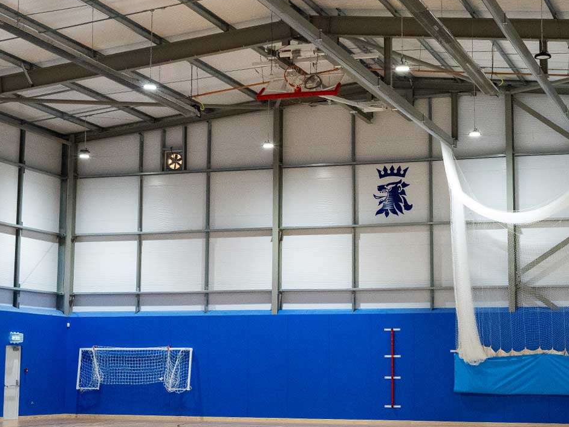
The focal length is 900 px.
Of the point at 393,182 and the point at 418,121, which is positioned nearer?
the point at 418,121

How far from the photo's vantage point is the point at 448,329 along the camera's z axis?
1086 inches

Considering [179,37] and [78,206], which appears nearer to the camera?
[179,37]

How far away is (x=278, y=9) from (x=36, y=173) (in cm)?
1650

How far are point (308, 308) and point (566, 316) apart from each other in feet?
26.8

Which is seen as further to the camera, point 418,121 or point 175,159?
point 175,159

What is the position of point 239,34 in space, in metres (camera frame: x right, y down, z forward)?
(-1.18, -4.67, 23.44)

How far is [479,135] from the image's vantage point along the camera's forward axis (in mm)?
27462

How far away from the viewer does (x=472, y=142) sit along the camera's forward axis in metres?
28.5

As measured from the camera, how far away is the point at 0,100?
85.6 feet

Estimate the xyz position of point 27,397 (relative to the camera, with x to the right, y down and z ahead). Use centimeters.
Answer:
(-834, 598, 2935)

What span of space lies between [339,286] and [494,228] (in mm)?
5611

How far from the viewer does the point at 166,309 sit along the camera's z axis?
102ft

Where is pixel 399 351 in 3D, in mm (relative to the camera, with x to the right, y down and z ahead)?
(3601, 4288, 28019)

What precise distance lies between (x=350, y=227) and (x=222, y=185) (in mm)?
4799

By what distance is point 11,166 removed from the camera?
30.0 m

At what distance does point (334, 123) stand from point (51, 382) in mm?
13000

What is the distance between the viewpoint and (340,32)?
22.9 metres

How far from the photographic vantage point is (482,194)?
92.3 ft

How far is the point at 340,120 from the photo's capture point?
29.9 m

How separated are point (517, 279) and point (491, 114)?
5.37 metres
